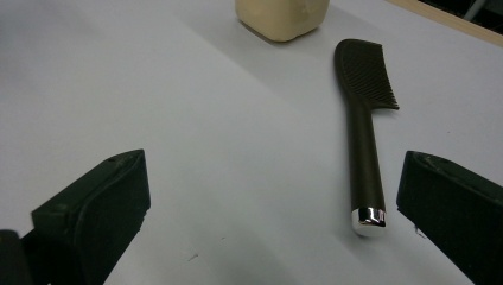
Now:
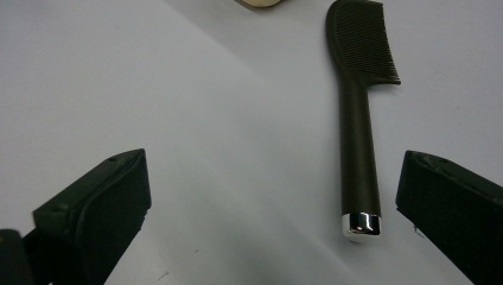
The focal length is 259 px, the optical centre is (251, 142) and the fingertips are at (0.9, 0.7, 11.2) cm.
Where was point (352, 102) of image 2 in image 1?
[358, 121]
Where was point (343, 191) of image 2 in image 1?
[352, 192]
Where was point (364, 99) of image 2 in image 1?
[369, 119]
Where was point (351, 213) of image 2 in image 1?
[360, 208]
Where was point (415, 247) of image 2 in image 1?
[416, 245]
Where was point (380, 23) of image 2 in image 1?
[380, 60]
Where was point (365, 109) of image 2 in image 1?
[370, 127]
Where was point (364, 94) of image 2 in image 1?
[369, 115]
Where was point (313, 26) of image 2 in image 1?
[324, 59]
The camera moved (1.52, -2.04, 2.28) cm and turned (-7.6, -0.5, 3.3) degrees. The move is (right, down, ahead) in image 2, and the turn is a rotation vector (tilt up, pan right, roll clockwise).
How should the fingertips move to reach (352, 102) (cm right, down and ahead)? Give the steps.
In image 1: (358, 121)
Lens distortion: small
Without the rotation = (358, 121) rotated by (7.6, 0.5, -3.3) degrees = (361, 79)
Disparity in y = 79 - 102 = -23 px
Pixels from centre = 79 - 142 = -63 px
Depth = (focal length * move down - pixels from centre * move ahead) / disparity = (259 * (-2.04) - (-63) * 2.28) / (-23) = (-528.36 - (-143.64)) / (-23) = -384.72 / (-23) = 16.7 cm
Right of the camera = (x - centre x) * depth / focal length = (352 - 251) * 16.7 / 259 = 6.5 cm
Down from the camera = (y - centre y) * depth / focal length = (102 - 142) * 16.7 / 259 = -2.6 cm
From the fingertips = (right, down, depth) - fingertips = (6.5, -2.6, 16.7) - (0.9, 0.7, 11.2) = (5.6, -3.3, 5.5) cm
Between the fingers? no
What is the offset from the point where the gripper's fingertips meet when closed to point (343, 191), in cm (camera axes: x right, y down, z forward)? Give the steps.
In image 1: (352, 192)
Lens distortion: small
Without the rotation = (352, 192) rotated by (7.6, 0.5, -3.3) degrees = (355, 151)
Disparity in y = 151 - 191 = -40 px
Pixels from centre = 151 - 142 = 9 px
Depth = (focal length * move down - pixels from centre * move ahead) / disparity = (259 * (-2.04) - 9 * 2.28) / (-40) = (-528.36 - 20.52) / (-40) = -548.88 / (-40) = 13.7 cm
Right of the camera = (x - centre x) * depth / focal length = (343 - 251) * 13.7 / 259 = 4.9 cm
Down from the camera = (y - centre y) * depth / focal length = (191 - 142) * 13.7 / 259 = 2.6 cm
From the fingertips = (right, down, depth) - fingertips = (4.9, 2.6, 13.7) - (0.9, 0.7, 11.2) = (4.0, 1.9, 2.5) cm
Between the fingers? no
